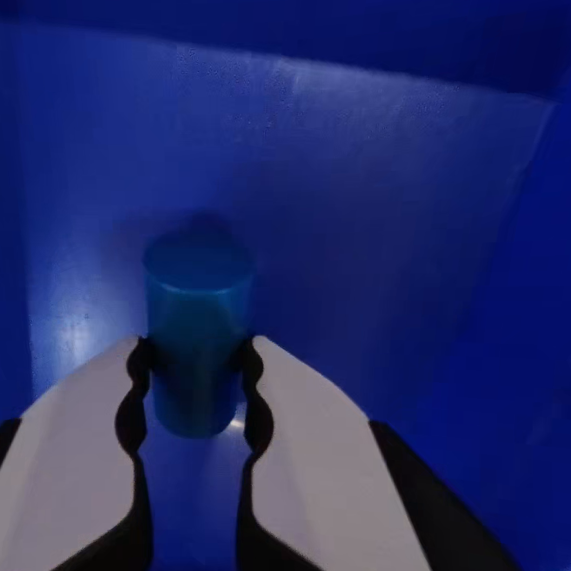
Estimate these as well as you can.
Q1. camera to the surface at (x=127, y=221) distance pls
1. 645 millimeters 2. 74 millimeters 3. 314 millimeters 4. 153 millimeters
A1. 4

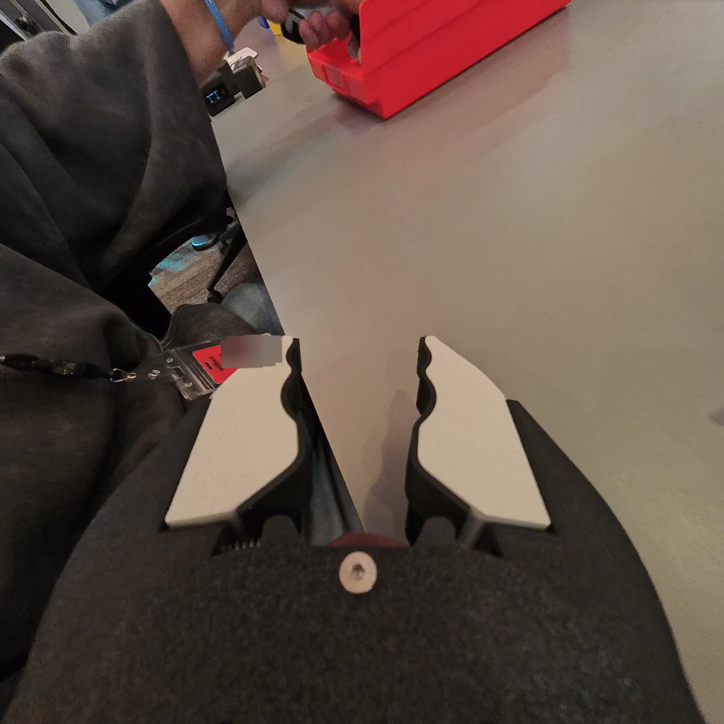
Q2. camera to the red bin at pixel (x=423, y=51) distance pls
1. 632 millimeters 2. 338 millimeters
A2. 2

